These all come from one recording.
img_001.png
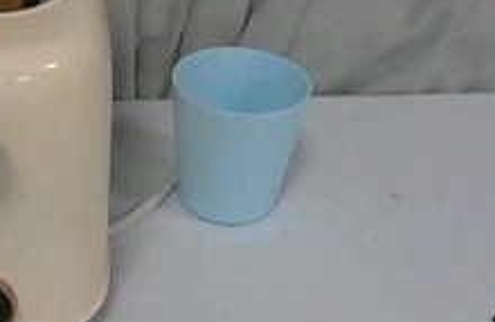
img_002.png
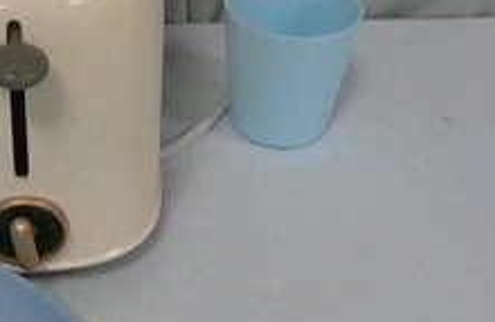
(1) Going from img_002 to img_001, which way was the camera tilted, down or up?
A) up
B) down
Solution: A
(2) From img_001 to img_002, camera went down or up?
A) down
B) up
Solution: A
